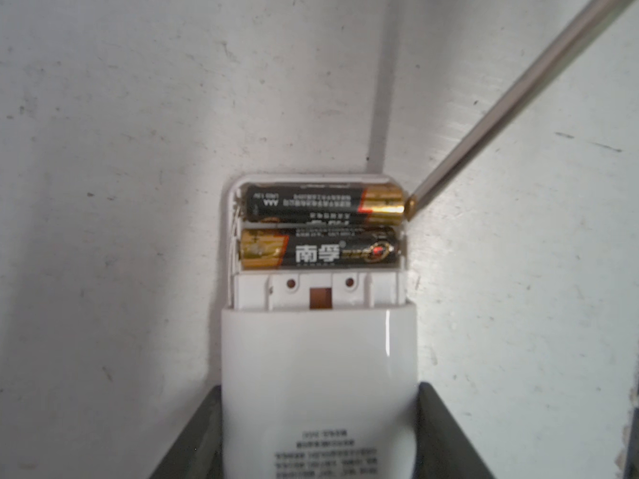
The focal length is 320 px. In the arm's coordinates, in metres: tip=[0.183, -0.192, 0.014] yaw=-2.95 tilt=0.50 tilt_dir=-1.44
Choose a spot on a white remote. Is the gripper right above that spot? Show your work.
White remote: at (318, 352)
Spot straight below the gripper: (310, 406)
Gap right in the picture ≈ 0.002 m
Gap up in the picture ≈ 0.020 m
Picture right, in the arm's axes = (cos(yaw), sin(yaw)) = (cos(-2.95), sin(-2.95)) = (-0.982, -0.190)
Picture up, in the arm's axes = (-sin(yaw), cos(yaw)) = (0.190, -0.982)
Move = gap right × picture right + gap up × picture up = 0.002 × (-0.982, -0.190) + 0.020 × (0.190, -0.982) = (0.002, -0.020) m
Goal = tip + move = (0.183, -0.192) + (0.002, -0.020) = (0.185, -0.212) m
Length of the move = √(0.002² + (-0.020)²) = 0.02010 m
Lined up (within 0.02 m)? 0.02010 ≥ 0.02, so no
